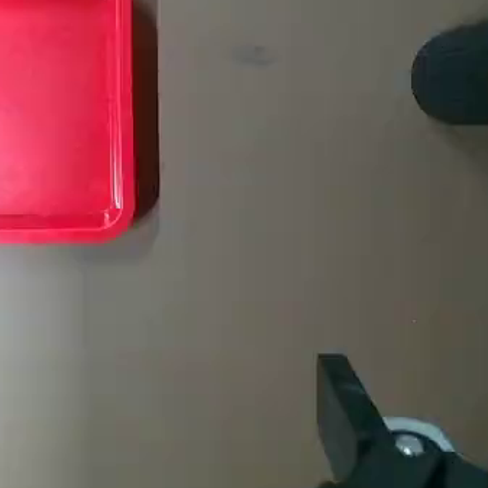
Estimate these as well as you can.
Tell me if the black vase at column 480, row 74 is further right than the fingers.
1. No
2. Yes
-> 2. Yes
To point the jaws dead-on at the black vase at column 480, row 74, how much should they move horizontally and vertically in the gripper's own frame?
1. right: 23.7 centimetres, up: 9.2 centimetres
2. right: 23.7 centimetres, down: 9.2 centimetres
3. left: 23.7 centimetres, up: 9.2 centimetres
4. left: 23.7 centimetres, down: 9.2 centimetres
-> 1. right: 23.7 centimetres, up: 9.2 centimetres
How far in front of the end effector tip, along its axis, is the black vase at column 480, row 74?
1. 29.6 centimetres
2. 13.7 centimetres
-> 1. 29.6 centimetres
